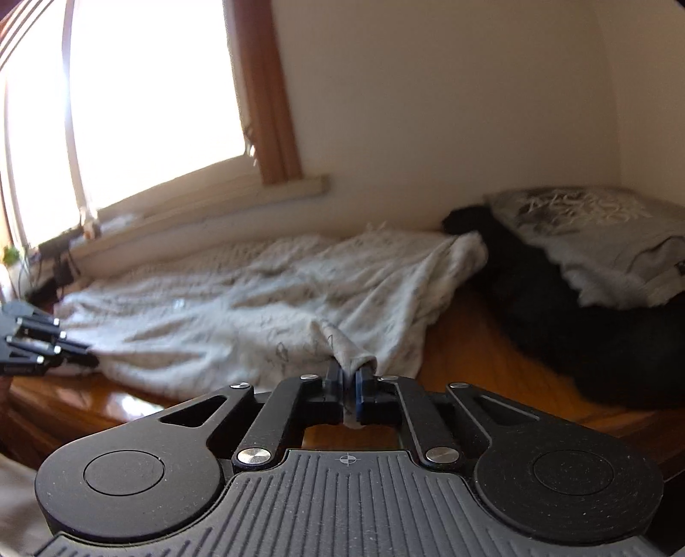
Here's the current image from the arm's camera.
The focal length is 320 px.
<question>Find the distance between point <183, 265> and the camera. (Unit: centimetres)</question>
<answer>It's about 52.5 centimetres away.</answer>
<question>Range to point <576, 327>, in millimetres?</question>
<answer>Approximately 171 millimetres.</answer>
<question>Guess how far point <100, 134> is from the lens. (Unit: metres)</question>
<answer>0.619 metres, roughly.</answer>
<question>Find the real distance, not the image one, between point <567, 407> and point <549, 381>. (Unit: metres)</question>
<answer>roughly 0.025 metres</answer>
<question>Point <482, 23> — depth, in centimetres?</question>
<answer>Roughly 35.9 centimetres from the viewpoint.</answer>
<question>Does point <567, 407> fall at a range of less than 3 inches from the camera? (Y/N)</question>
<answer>N.</answer>
